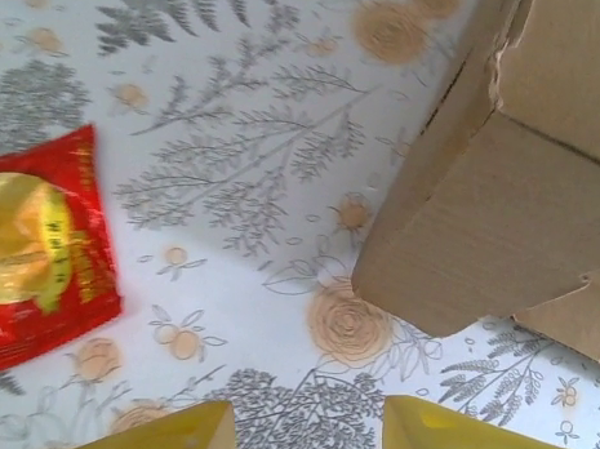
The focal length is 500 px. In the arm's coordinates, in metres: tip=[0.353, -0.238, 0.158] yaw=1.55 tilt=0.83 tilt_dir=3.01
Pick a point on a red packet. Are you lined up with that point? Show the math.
Red packet: pixel (13, 258)
Where the gripper would land, going straight down: (275, 429)
Error right in the image ≈ -0.116 m
Error up in the image ≈ 0.072 m
Image right, in the arm's axes = (cos(yaw), sin(yaw)) = (cos(1.55), sin(1.55)) = (0.021, 1.000)
Image up, in the arm's axes = (-sin(yaw), cos(yaw)) = (-1.000, 0.021)
Move = error right * image right + error up * image up = -0.116 * (0.021, 1.000) + 0.072 * (-1.000, 0.021) = (-0.074, -0.114) m
New position = tip + move = (0.353, -0.238) + (-0.074, -0.114) = (0.279, -0.352) m
Length of the move = sqrt((-0.074)^2 + (-0.114)^2) = 0.136 m
Lined up (within 0.02 m)? 0.136 >= 0.02, so no
